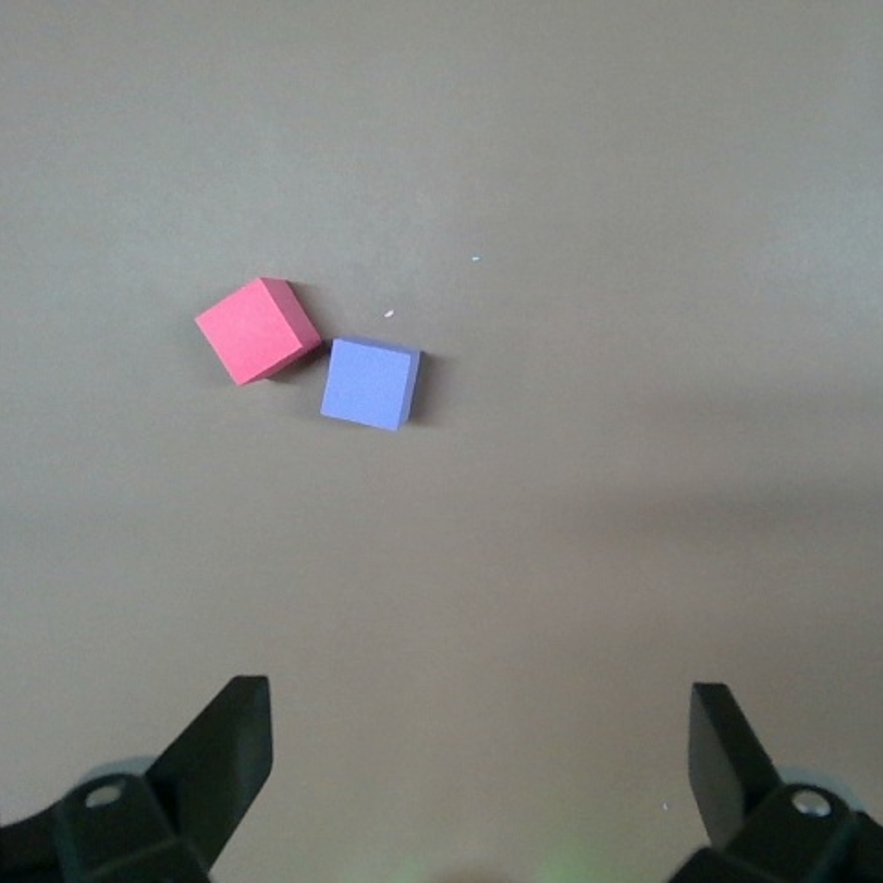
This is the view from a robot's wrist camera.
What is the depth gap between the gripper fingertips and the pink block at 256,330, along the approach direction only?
Roughly 381 mm ahead of the tips.

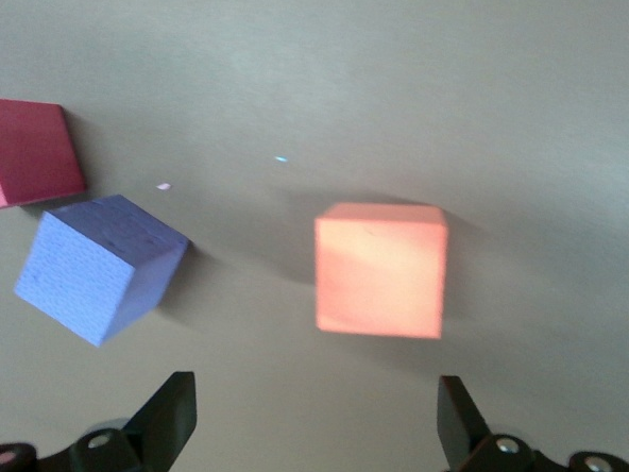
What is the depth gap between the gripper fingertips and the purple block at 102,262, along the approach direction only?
Roughly 64 mm ahead of the tips.

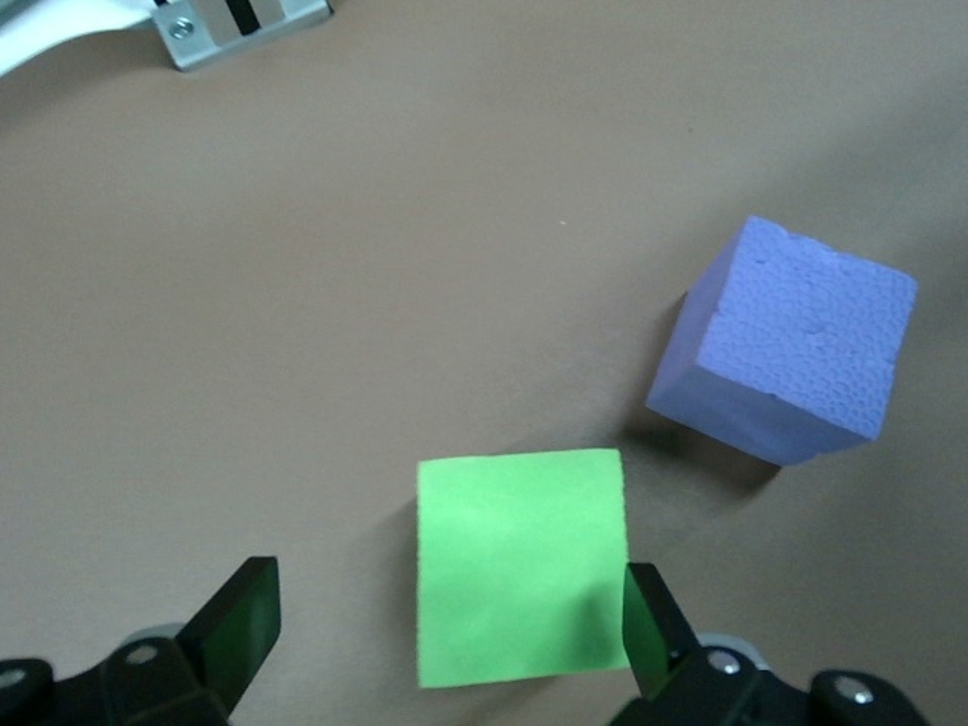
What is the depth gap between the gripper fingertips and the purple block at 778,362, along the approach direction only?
Roughly 20 mm ahead of the tips.

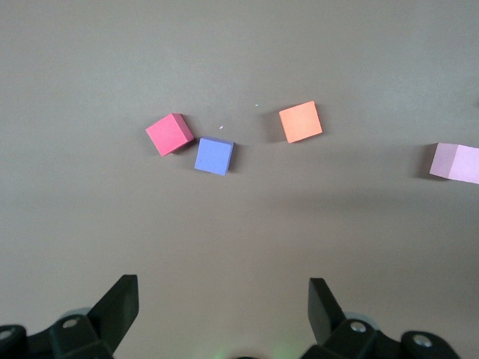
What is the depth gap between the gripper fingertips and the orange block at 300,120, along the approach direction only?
Roughly 369 mm ahead of the tips.

